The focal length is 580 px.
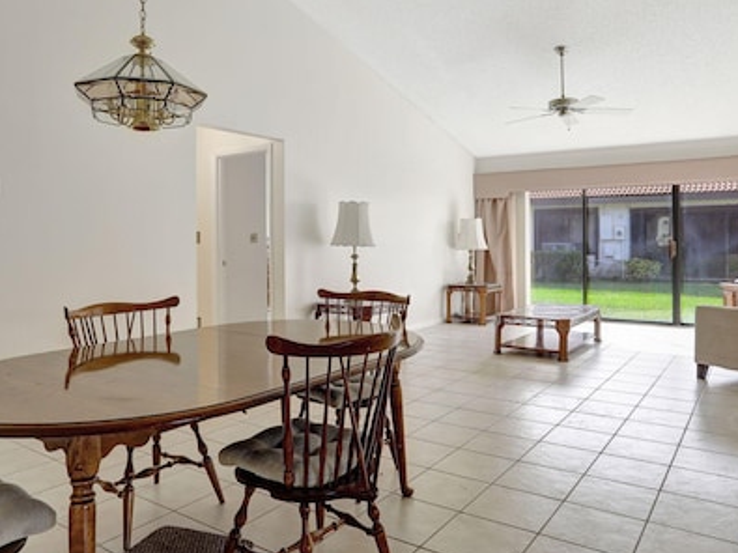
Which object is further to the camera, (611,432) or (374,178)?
(374,178)

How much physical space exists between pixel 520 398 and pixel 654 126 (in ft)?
13.5

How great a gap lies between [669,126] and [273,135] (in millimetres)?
4510

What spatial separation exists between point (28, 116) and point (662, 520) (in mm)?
3773

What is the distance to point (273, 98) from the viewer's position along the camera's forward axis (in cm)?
479

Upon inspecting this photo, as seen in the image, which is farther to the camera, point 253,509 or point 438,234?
point 438,234

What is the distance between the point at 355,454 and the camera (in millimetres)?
1828

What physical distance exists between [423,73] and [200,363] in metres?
4.70

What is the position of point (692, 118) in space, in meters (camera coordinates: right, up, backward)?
(3.50, 1.71, -6.11)

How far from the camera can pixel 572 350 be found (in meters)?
5.66

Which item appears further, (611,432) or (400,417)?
(611,432)

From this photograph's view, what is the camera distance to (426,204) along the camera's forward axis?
719cm

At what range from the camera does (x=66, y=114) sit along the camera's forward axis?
346 cm

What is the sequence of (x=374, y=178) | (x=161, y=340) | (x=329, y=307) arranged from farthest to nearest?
(x=374, y=178), (x=329, y=307), (x=161, y=340)

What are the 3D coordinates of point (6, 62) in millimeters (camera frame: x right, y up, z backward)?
(-2033, 1205, -3175)

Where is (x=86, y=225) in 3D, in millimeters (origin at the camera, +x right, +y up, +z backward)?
(-1772, 329, -3612)

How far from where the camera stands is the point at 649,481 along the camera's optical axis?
8.79 ft

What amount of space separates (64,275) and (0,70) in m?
1.22

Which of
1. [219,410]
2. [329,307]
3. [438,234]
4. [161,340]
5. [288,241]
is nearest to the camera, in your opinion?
[219,410]

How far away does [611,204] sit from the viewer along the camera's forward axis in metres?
7.72

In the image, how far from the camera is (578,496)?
8.30 feet

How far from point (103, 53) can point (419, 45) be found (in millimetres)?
2843

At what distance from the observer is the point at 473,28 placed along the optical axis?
4816mm
